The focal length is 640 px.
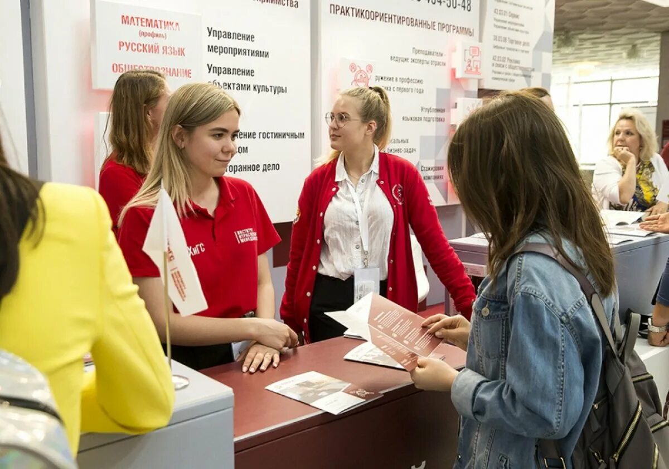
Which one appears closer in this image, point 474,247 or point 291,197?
point 474,247

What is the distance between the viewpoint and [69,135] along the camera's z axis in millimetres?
2945

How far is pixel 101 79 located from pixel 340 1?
181cm

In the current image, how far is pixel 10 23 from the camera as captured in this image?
2688mm

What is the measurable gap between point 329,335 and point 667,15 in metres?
8.59

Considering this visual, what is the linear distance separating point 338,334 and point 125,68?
1617 millimetres

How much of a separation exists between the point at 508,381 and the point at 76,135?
2465mm

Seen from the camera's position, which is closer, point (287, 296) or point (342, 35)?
point (287, 296)

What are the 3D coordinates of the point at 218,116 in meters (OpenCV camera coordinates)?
(-0.35, -0.36, 1.94)

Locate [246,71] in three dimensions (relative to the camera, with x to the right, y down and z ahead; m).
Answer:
(-0.50, -0.92, 3.59)

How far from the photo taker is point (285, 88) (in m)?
3.81

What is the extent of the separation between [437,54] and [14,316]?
178 inches

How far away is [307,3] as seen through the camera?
3.91 metres

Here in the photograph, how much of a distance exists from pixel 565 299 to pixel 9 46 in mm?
2542

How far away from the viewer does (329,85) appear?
161 inches

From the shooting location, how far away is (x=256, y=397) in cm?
150

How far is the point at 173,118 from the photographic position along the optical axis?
1.93 m

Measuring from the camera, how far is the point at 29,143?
9.57 feet

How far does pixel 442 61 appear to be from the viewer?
4.88 m

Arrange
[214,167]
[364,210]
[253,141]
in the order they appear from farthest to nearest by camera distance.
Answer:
[253,141] > [364,210] > [214,167]

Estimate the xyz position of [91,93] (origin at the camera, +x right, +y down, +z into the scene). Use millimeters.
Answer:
(-1148, -665, 3006)

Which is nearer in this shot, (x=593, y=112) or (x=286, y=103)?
(x=286, y=103)

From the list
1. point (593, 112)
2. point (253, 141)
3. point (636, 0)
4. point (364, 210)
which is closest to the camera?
point (364, 210)
